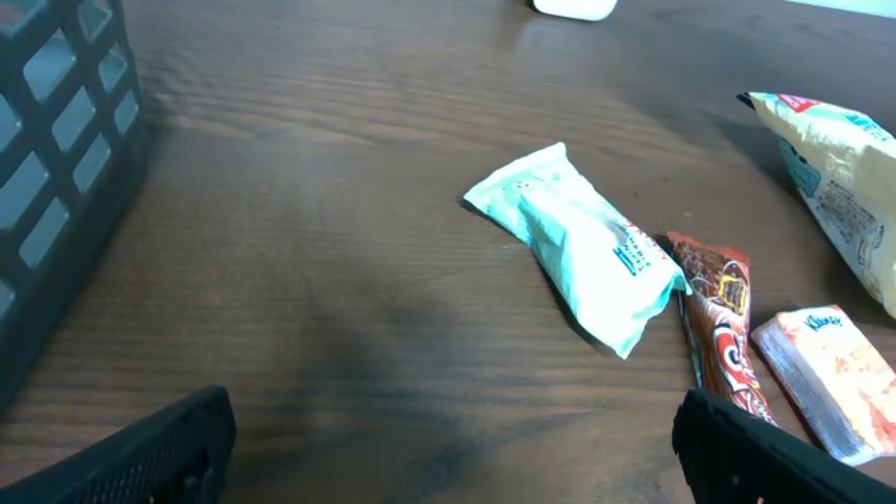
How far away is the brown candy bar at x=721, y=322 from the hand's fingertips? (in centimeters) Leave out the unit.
19.5
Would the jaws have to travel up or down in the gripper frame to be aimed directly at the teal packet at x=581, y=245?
down
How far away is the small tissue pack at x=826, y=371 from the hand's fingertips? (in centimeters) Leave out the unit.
22.9
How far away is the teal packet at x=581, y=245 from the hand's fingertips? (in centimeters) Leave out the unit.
15.8
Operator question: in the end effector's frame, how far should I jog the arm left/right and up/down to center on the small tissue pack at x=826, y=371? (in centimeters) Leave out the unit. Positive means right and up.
[18.8, -7.9]
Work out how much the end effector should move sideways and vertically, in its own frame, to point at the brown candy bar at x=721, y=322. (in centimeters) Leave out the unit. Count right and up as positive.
[13.9, -6.2]
